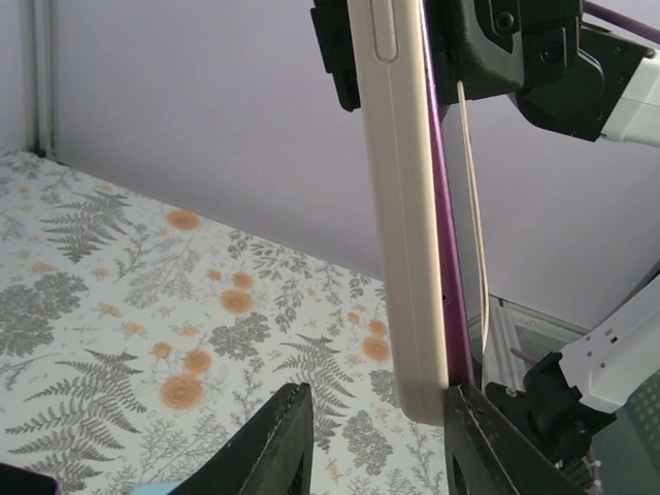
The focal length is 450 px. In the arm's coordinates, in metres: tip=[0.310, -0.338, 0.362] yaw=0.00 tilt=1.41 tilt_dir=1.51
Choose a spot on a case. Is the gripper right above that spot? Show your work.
Case: at (400, 206)
Going straight down, the gripper lands at: (379, 407)
Offset right in the image ≈ -0.010 m, after correcting for the viewing angle (in raw pixels, the point is right of the landing spot)
Offset up in the image ≈ 0.014 m
Image right, in the arm's axes = (cos(yaw), sin(yaw)) = (cos(0.00), sin(0.00)) = (1.000, 0.000)
Image up, in the arm's axes = (-sin(yaw), cos(yaw)) = (0.000, 1.000)
Move = offset right × image right + offset up × image up = -0.010 × (1.000, 0.000) + 0.014 × (0.000, 1.000) = (-0.010, 0.014) m
Target = tip + move = (0.310, -0.338) + (-0.010, 0.014) = (0.300, -0.324) m
Distance to move = √((-0.010)² + 0.014²) = 0.017 m
Lined up (within 0.02 m)? 0.017 < 0.02, so yes
